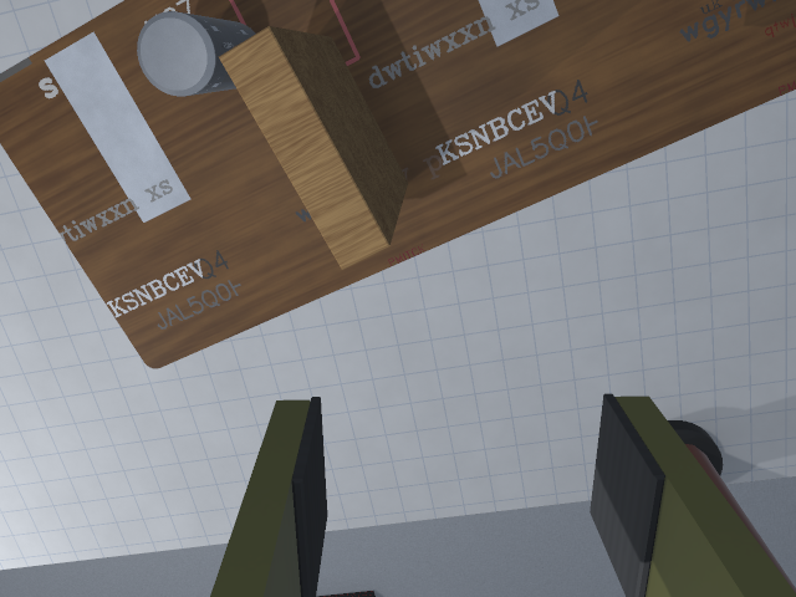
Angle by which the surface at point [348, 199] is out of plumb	90 deg
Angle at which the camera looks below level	69 deg
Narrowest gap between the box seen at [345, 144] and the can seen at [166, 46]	2.8 cm
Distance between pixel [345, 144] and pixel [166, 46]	14.3 cm
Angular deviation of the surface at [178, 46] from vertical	90 deg
